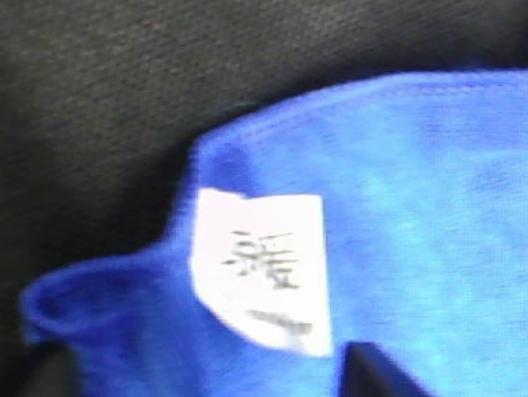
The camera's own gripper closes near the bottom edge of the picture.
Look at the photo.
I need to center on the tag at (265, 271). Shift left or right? right
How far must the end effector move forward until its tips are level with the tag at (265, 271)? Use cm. 1.2 centimeters
